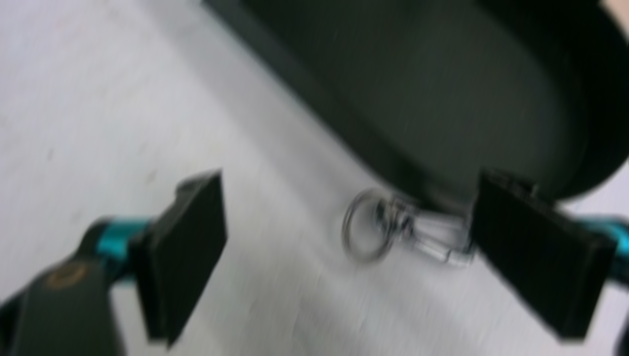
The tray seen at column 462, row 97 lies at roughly 17.5 centimeters from the camera.
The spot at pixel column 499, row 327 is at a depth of 13.7 centimeters.
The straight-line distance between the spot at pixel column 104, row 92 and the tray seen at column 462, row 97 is 18.2 centimeters.
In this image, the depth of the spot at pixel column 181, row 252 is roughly 7.3 centimeters.
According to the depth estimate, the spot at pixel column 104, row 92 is 15.3 centimeters from the camera.
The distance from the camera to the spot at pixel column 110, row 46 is 16.1 centimeters.
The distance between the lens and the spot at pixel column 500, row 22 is 19.7 centimeters.
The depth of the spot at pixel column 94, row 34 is 16.2 centimeters.
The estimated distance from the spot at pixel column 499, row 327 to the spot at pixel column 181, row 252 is 13.5 centimeters.
